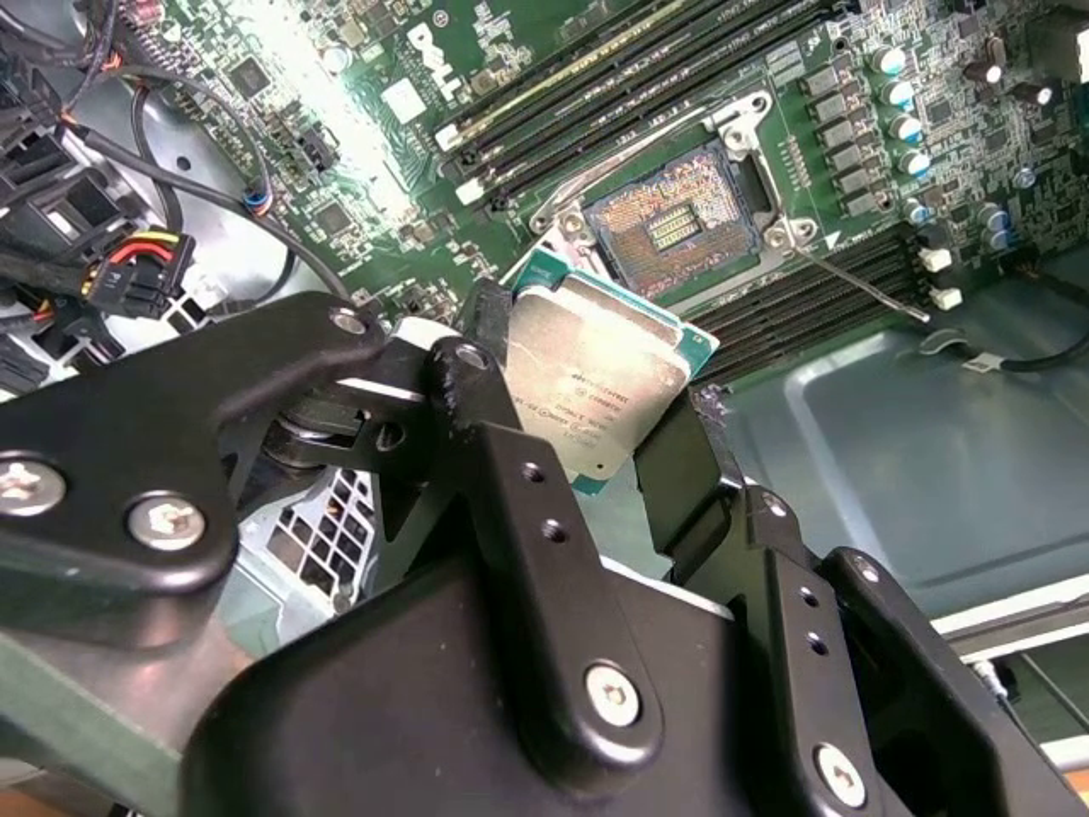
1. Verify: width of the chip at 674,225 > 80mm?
No.
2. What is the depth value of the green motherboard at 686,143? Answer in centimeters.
About 25.8cm.
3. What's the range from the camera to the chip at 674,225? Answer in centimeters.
About 27.6cm.
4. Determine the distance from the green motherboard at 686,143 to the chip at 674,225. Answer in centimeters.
About 3.2cm.
